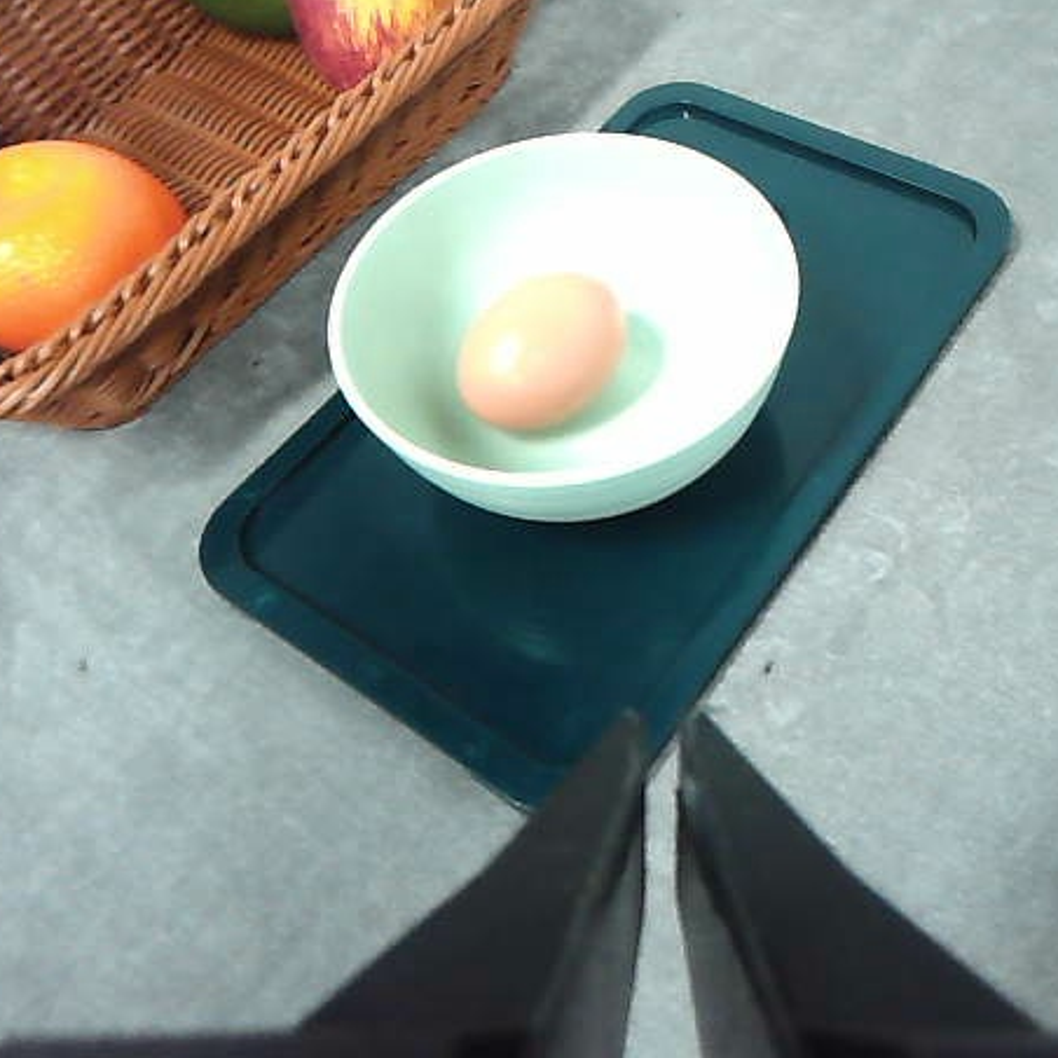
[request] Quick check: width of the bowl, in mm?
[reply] Best guess: 130 mm.
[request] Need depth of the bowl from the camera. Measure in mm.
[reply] The camera is 342 mm from the bowl.
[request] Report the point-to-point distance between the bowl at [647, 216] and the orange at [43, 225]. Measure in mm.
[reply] Close to 186 mm.
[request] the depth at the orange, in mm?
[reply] Approximately 327 mm.
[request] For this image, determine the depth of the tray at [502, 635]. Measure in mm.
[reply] Estimated at 311 mm.
